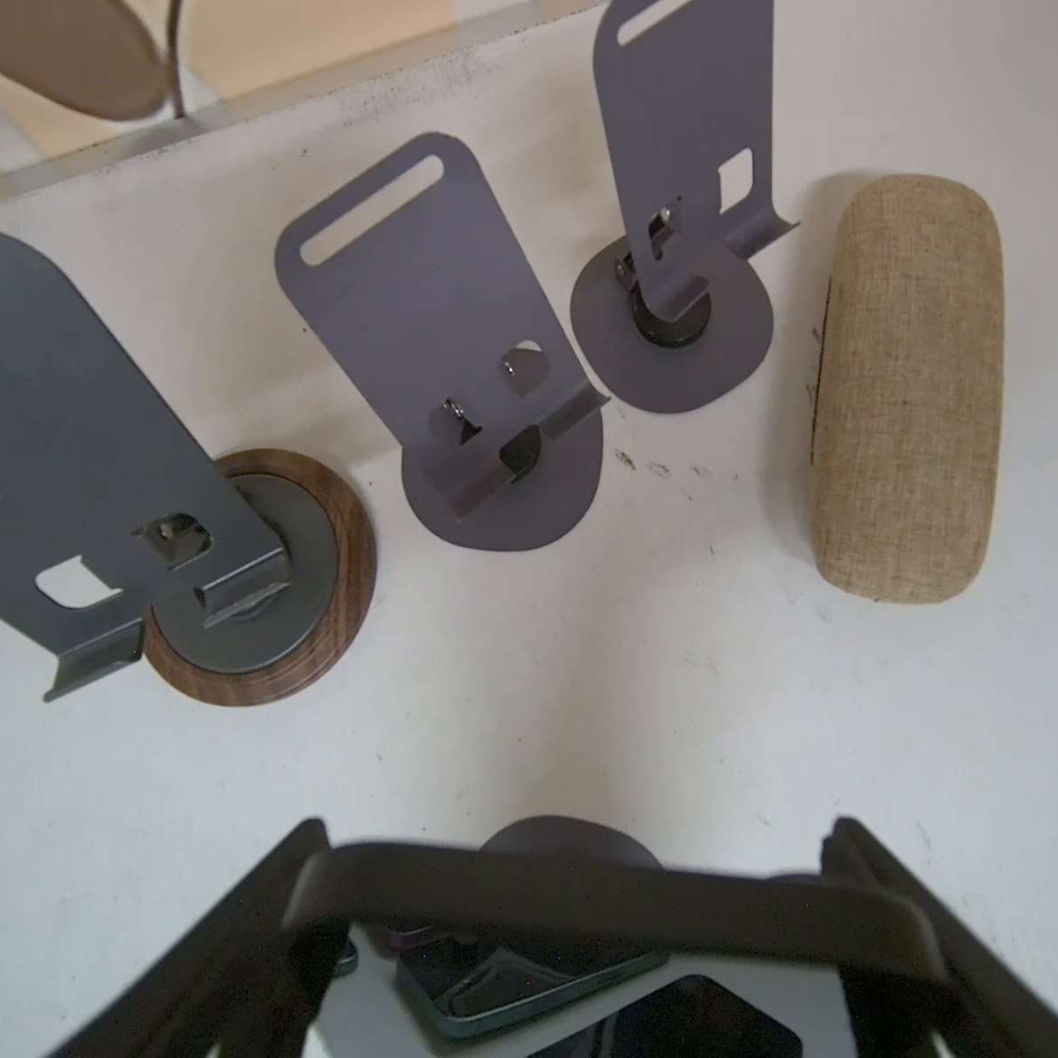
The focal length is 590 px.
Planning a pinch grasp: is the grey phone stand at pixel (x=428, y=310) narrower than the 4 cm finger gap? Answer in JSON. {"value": false}
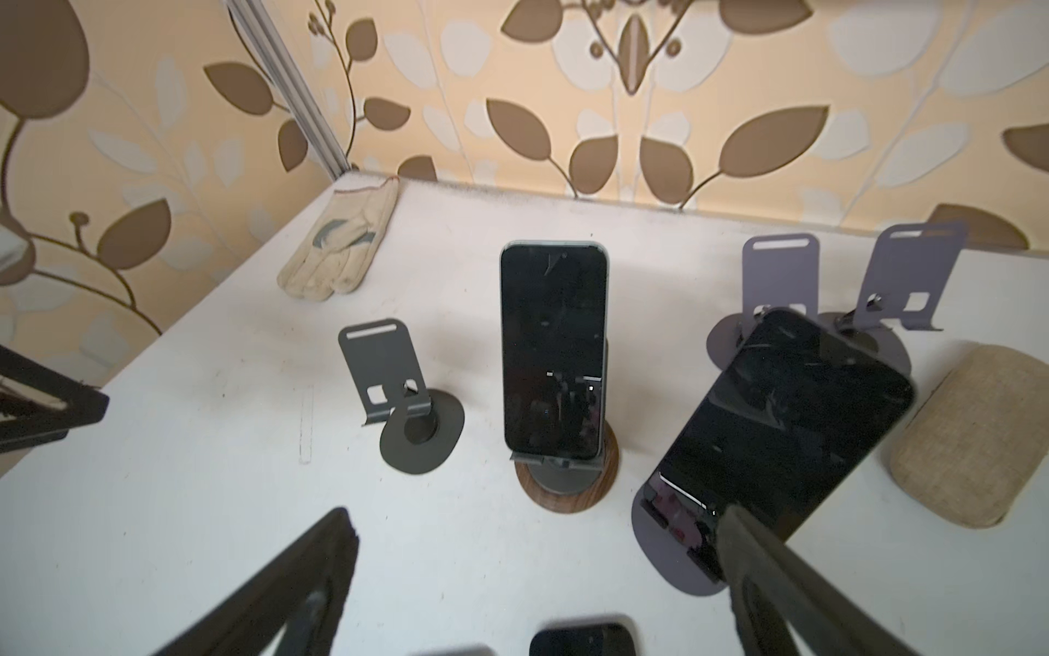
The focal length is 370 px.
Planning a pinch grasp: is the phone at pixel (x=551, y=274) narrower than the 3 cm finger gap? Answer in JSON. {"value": false}
